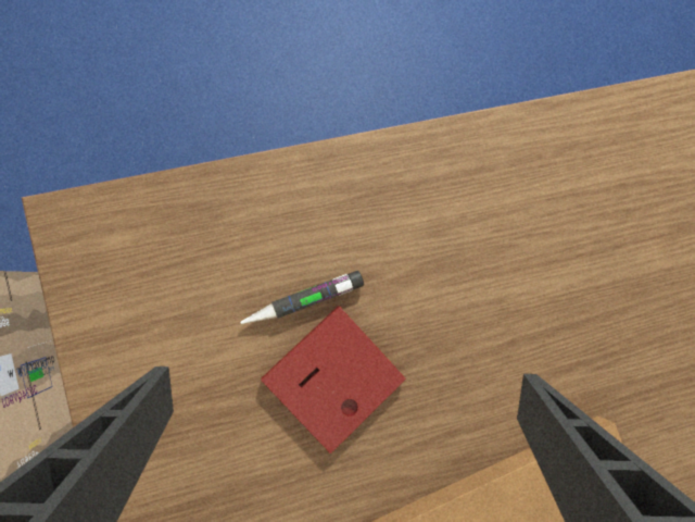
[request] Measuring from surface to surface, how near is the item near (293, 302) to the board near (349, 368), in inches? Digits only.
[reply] 0.4
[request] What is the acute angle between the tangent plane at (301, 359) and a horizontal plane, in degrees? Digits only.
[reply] 0
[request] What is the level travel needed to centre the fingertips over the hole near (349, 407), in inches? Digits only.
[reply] 3.7
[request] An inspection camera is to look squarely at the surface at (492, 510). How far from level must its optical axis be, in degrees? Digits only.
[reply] 90
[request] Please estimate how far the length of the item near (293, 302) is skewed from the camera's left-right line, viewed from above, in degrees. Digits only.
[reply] 20
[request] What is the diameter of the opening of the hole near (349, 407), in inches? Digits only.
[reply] 0.6
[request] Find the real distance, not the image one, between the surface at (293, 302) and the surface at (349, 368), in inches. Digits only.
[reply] 3.0
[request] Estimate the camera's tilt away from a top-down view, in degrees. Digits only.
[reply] 8
